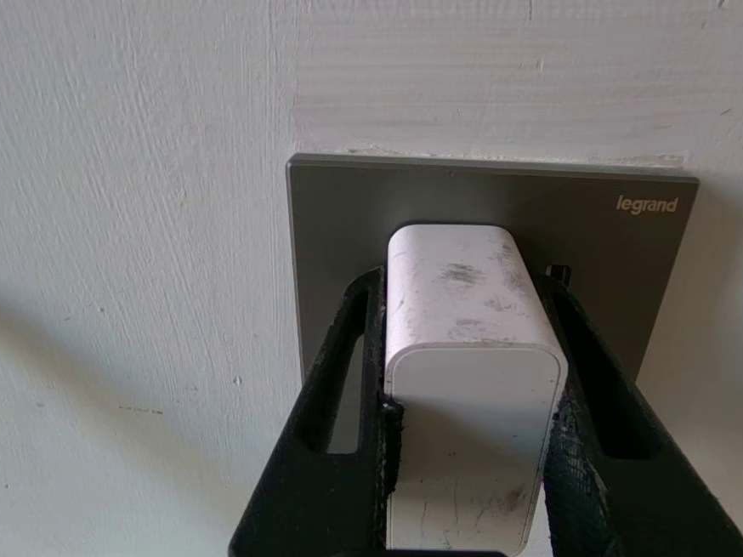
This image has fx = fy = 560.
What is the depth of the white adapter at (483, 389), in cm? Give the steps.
Physical size ≈ 2.9 cm
Edges: (385, 388), (561, 391)
Size in the image = √((561 - 385)² + (391 - 388)²) = 176 px
Depth = focal length · physical size / size in the image = 560 · 2.9 / 176 = 9.2 cm
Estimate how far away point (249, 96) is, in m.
0.12
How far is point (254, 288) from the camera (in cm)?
14.2
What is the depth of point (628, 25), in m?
0.11
